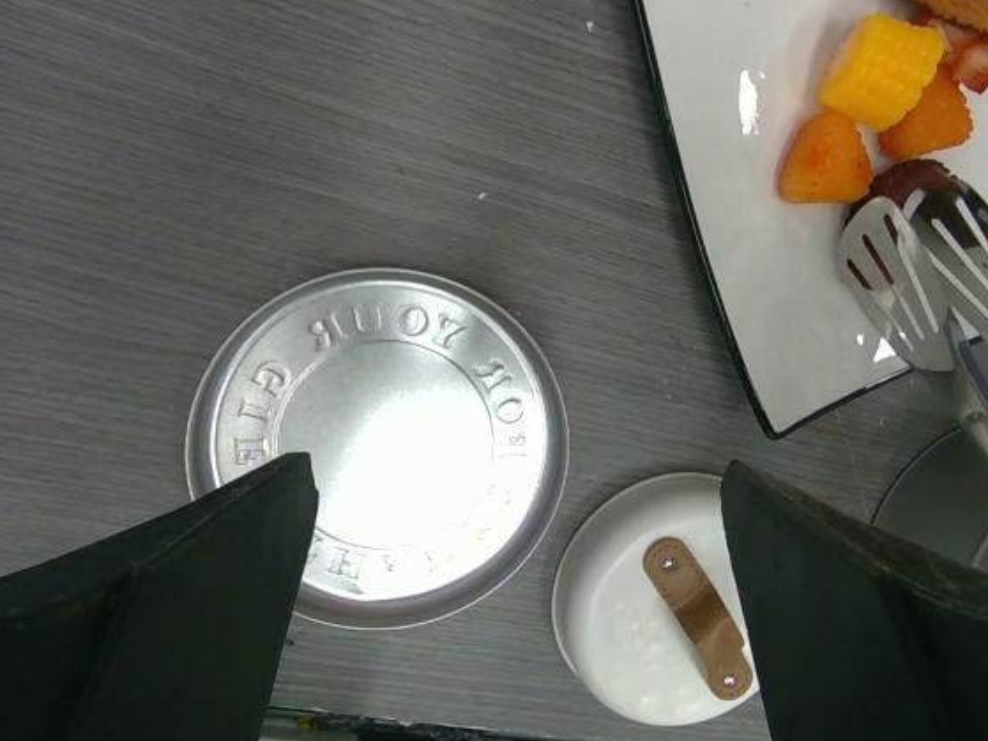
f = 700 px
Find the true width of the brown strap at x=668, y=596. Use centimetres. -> 1.8 cm
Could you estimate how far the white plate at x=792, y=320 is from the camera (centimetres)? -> 27.3 cm
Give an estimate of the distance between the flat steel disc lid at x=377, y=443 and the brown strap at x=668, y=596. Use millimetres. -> 129 mm
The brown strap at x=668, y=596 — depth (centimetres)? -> 27.3 cm
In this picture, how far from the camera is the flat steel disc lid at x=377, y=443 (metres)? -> 0.265 m
